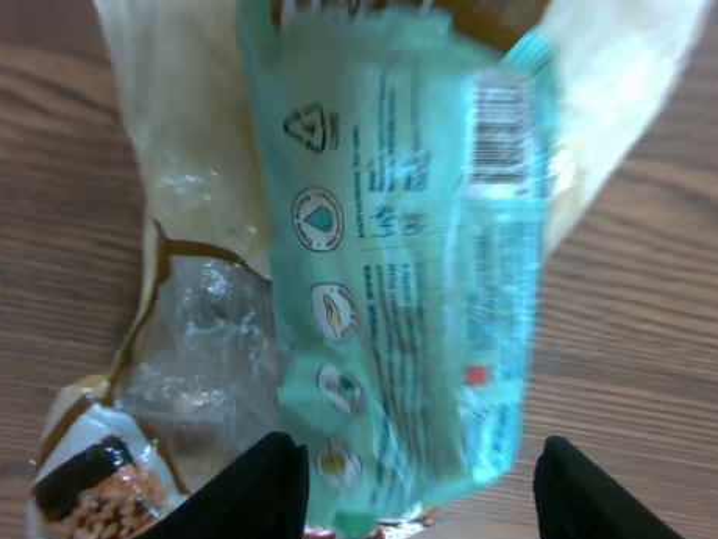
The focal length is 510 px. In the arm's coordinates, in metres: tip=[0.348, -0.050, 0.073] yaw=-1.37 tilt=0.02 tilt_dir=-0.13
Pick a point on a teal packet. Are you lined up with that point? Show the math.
Teal packet: pixel (405, 119)
Spot straight below the gripper: (407, 399)
Error right in the image ≈ -0.001 m
Error up in the image ≈ 0.056 m
Image right, in the arm's axes = (cos(yaw), sin(yaw)) = (cos(-1.37), sin(-1.37)) = (0.199, -0.980)
Image up, in the arm's axes = (-sin(yaw), cos(yaw)) = (0.980, 0.199)
Move = error right · image right + error up · image up = -0.001 · (0.199, -0.980) + 0.056 · (0.980, 0.199) = (0.055, 0.012) m
New position = tip + move = (0.348, -0.050) + (0.055, 0.012) = (0.403, -0.038) m
Length of the move = √(0.055² + 0.012²) = 0.056 m
Lined up (within 0.02 m)? 0.056 ≥ 0.02, so no
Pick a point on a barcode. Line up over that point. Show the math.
Barcode: pixel (501, 102)
Spot straight below the gripper: (407, 399)
Error right in the image ≈ 0.021 m
Error up in the image ≈ 0.059 m
Image right, in the arm's axes = (cos(yaw), sin(yaw)) = (cos(-1.37), sin(-1.37)) = (0.199, -0.980)
Image up, in the arm's axes = (-sin(yaw), cos(yaw)) = (0.980, 0.199)
Move = error right · image right + error up · image up = 0.021 · (0.199, -0.980) + 0.059 · (0.980, 0.199) = (0.062, -0.009) m
New position = tip + move = (0.348, -0.050) + (0.062, -0.009) = (0.410, -0.059) m
Length of the move = √(0.062² + (-0.009)²) = 0.063 m
Lined up to begin with (within 0.02 m)? 0.063 ≥ 0.02, so no
